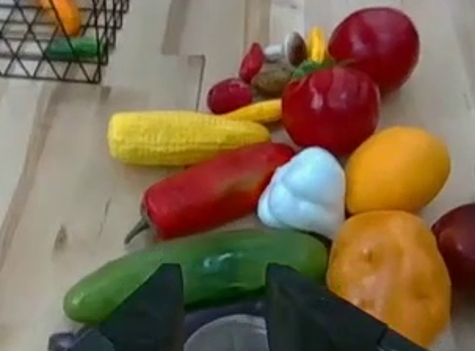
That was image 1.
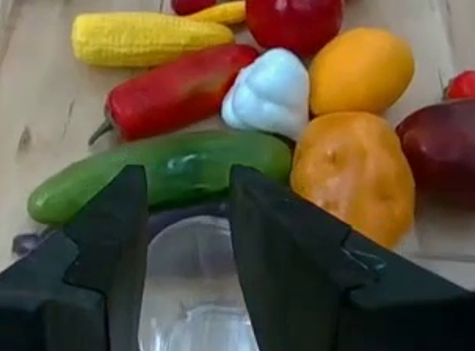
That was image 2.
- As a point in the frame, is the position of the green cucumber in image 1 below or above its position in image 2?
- Below.
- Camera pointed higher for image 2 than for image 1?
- No.
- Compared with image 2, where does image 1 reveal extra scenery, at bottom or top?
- Top.
